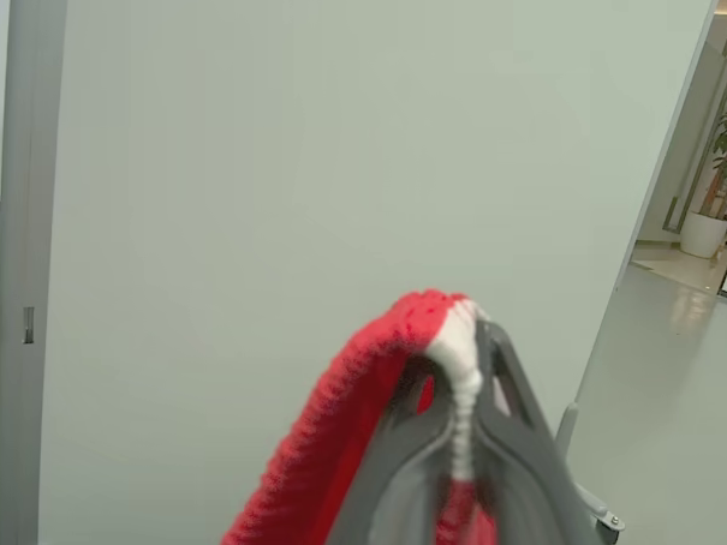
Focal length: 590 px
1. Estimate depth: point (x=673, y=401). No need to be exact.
~186 centimeters
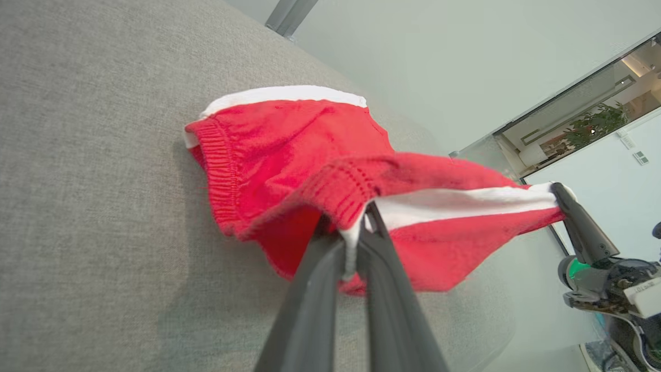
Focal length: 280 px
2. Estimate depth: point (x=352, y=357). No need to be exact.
~22 centimeters
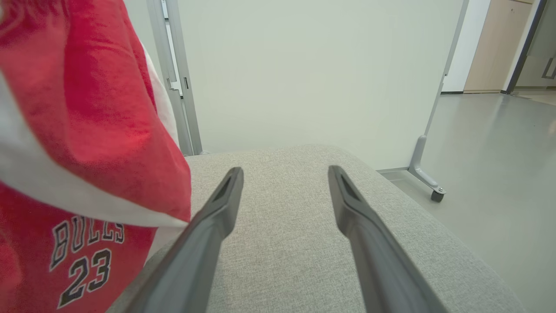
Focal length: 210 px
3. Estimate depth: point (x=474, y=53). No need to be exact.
~271 centimeters
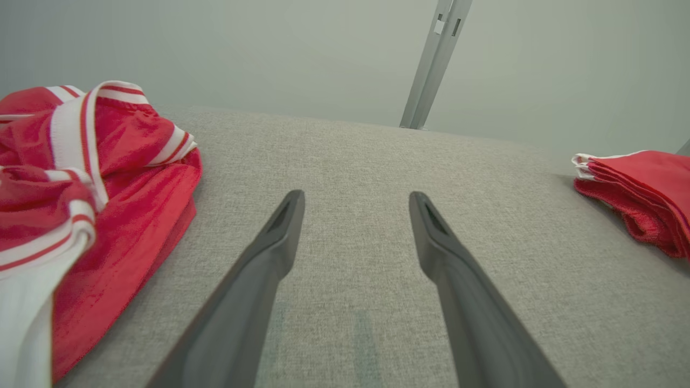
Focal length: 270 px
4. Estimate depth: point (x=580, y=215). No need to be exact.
~27 centimeters
